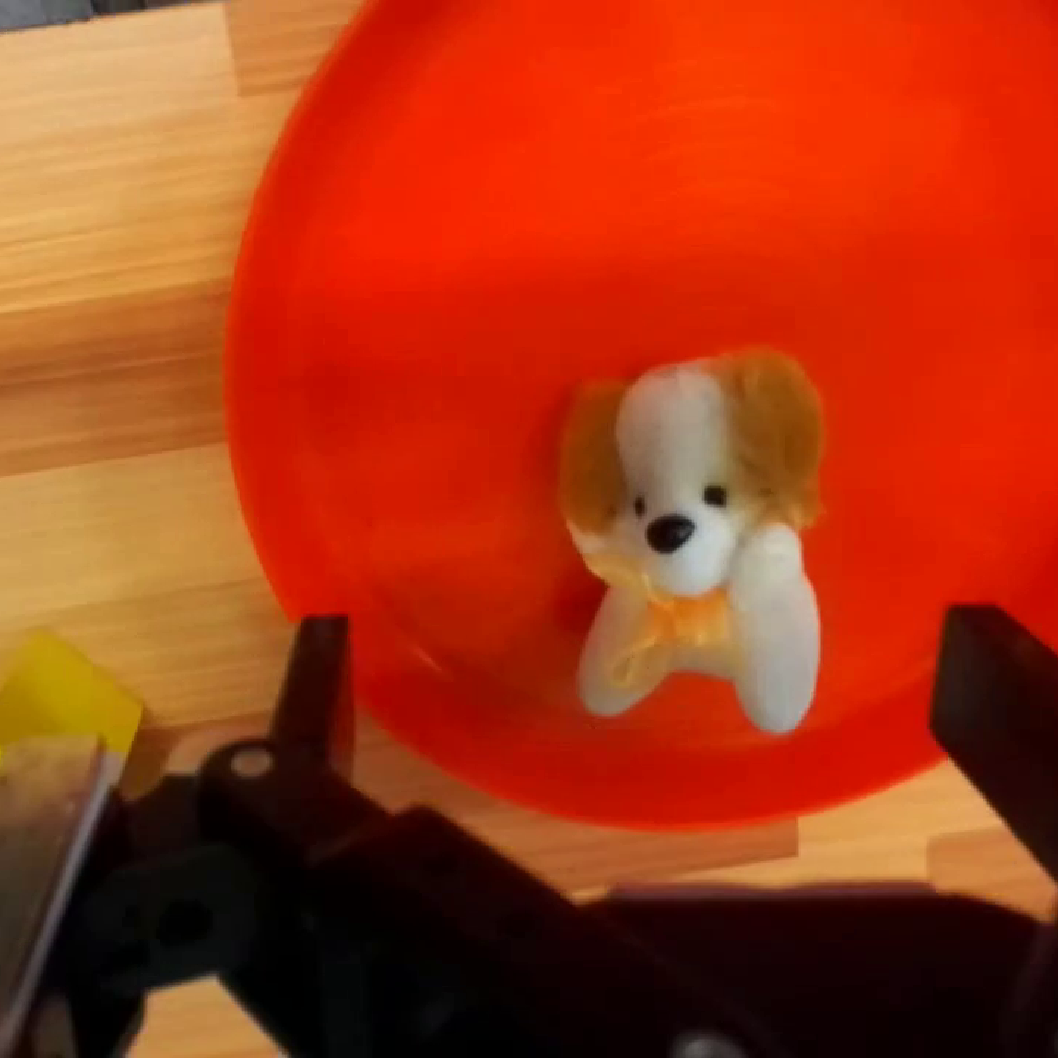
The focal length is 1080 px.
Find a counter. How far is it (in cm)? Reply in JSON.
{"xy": [69, 545], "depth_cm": 22.3}
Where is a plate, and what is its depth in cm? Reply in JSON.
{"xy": [437, 296], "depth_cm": 20.4}
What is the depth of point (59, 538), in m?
0.22
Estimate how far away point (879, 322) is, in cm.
21.0
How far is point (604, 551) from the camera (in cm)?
20.6
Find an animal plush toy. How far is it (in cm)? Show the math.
Position in the image: (694, 565)
Endpoints: (687, 671), (694, 360)
Size in the image = √((694 − 687)² + (671 − 360)²) = 311 px
Actual size ≈ 6.0 cm
Distance from the camera = focal length × actual size / size in the image = 1080 × 6.0 / 311 = 20.8 cm
